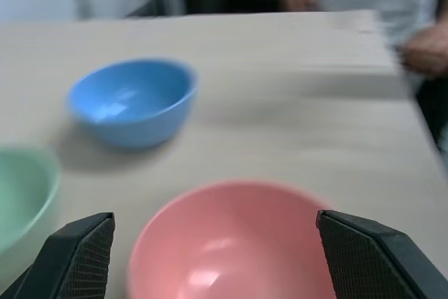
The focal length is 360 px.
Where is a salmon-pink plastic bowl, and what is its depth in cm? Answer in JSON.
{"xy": [233, 298], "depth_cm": 23.4}
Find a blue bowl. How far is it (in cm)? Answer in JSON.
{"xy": [133, 103], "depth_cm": 41.8}
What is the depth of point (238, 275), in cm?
24.5
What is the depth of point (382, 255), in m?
0.070
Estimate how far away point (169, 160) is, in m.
0.347
